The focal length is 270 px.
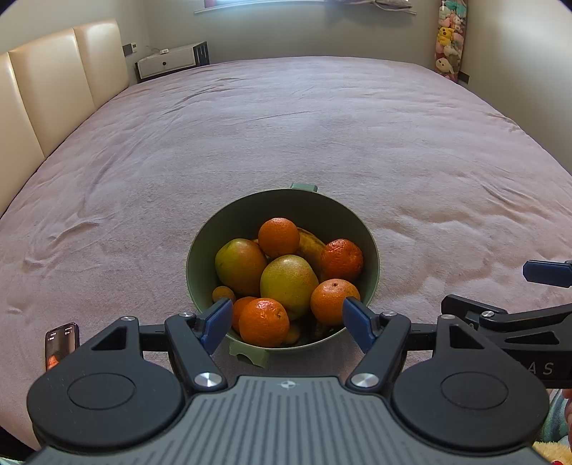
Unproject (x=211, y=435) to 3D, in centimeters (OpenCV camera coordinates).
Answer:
(-1.6, 4.0, 4.2)

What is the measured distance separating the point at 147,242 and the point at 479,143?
2.730 ft

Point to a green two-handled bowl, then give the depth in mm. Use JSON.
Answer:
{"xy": [243, 215], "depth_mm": 328}

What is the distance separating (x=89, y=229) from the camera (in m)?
0.412

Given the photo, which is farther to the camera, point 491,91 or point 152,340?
point 491,91

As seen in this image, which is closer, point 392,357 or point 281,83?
point 392,357

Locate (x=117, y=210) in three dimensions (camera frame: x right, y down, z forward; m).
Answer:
(-0.330, -0.055, 0.443)

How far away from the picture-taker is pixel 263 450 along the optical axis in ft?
0.130

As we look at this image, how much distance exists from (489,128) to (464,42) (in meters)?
1.910

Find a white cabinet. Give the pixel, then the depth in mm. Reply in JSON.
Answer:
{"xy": [172, 64], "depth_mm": 1516}

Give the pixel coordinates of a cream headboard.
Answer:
(54, 89)

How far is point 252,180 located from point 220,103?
1.610 feet

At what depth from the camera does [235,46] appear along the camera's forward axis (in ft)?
5.856

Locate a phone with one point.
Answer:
(61, 345)

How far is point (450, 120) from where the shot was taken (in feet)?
2.208

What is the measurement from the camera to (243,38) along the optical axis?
1.743 meters

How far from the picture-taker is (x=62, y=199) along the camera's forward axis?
49.7 centimetres

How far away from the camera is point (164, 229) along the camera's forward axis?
40.0 centimetres

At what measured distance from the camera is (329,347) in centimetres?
27.0

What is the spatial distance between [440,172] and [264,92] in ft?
2.152

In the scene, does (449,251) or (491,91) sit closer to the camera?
(449,251)
